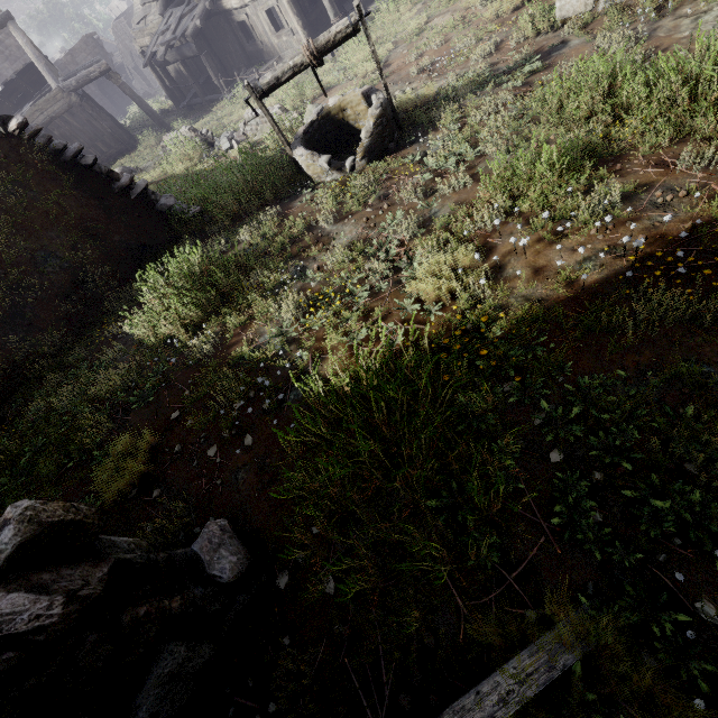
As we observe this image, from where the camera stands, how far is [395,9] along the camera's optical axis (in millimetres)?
13609

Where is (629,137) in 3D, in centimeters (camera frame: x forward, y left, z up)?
(400, -302, 247)

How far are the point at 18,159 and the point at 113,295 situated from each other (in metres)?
2.49

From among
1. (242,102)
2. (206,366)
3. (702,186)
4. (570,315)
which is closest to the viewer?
(570,315)

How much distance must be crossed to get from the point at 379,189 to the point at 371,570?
5483 mm

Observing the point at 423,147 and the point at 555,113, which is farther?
the point at 423,147

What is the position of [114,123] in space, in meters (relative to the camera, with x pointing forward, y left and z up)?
(20.42, 13.88, 13.37)

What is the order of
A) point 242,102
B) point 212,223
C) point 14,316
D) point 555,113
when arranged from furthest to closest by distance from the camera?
point 242,102
point 212,223
point 14,316
point 555,113

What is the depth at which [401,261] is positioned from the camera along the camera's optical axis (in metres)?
4.35

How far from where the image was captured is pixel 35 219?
19.1 ft

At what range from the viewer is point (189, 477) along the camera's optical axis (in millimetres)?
3387

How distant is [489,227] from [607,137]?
6.36 feet

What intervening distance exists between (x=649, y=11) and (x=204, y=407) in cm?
910

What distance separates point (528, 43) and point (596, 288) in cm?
784

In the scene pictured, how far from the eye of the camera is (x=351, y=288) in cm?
434

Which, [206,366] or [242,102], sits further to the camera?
[242,102]

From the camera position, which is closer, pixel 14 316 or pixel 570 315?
pixel 570 315

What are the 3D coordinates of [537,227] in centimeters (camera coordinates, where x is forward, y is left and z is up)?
(353, -176, 130)

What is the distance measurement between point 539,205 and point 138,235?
677cm

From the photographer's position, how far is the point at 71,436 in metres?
4.21

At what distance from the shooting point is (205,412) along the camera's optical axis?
3871mm

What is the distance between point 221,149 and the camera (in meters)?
11.9

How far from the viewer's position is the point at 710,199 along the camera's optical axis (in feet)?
9.99
